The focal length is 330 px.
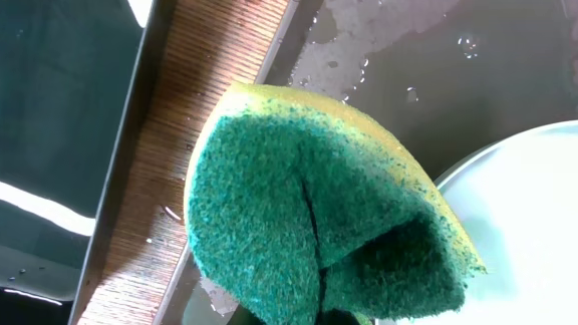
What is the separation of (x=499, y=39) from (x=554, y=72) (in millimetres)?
34

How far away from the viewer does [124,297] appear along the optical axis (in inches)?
7.14

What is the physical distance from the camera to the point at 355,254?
0.072 metres

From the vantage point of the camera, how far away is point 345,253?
6.9cm

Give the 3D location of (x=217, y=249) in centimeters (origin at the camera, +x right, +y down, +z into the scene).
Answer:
(-1.5, 1.8, 6.7)

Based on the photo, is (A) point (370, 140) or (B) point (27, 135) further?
(B) point (27, 135)

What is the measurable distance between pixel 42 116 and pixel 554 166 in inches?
9.88

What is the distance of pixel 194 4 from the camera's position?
5.77 inches

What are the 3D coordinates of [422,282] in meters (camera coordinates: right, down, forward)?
(0.028, 0.025, 0.068)

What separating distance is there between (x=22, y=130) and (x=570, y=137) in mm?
265

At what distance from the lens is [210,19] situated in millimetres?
148

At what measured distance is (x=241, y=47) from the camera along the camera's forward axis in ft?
0.496

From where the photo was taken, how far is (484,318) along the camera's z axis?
0.593 feet

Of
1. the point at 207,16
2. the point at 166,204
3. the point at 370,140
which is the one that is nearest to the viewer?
the point at 370,140

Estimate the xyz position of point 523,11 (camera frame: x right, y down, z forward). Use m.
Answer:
(0.109, -0.070, 0.147)

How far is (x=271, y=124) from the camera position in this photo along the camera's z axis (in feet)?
0.212

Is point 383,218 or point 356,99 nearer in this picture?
point 383,218

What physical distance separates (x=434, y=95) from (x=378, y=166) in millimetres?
110

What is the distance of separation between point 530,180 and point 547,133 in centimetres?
2.4

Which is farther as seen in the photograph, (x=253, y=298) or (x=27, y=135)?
(x=27, y=135)

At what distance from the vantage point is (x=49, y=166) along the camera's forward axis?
0.160 metres

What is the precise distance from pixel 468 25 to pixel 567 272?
0.146m

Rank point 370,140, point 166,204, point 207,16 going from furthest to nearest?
1. point 166,204
2. point 207,16
3. point 370,140
